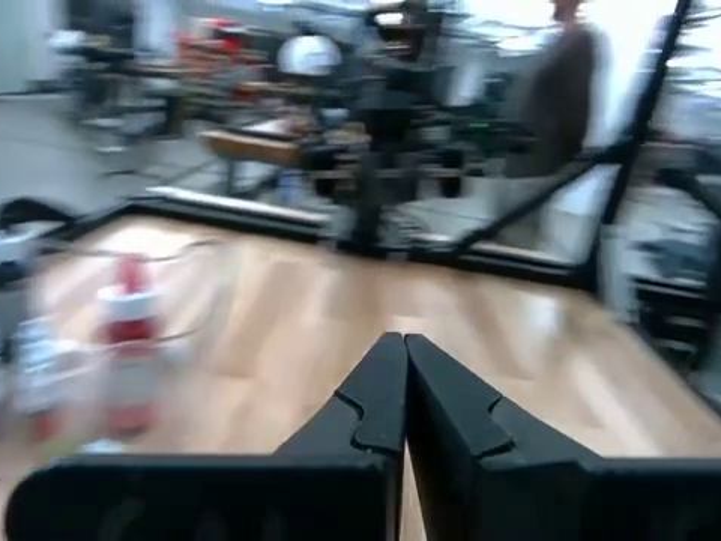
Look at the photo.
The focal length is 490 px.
**Question:** Check if the spot at pixel (164, 129) is closer to camera than the spot at pixel (241, 223).
**Answer:** No

**Question:** Check if the spot at pixel (389, 320) is closer to camera than the spot at pixel (132, 400).
**Answer:** No

**Question:** Check if the spot at pixel (6, 84) is closer to camera than the spot at pixel (36, 436).
**Answer:** No

**Question:** What's the length of the vector from the spot at pixel (241, 223) to the spot at pixel (200, 114)? In mm, please. Just the number.
**Answer:** 3060

**Question:** Estimate depth: the spot at pixel (200, 114). In mm, please. Just the number.
**Answer:** 3485

**Question:** Estimate the distance that separates the spot at pixel (6, 84) and the spot at pixel (36, 436). In mm, please. Just the number.
**Answer:** 4427

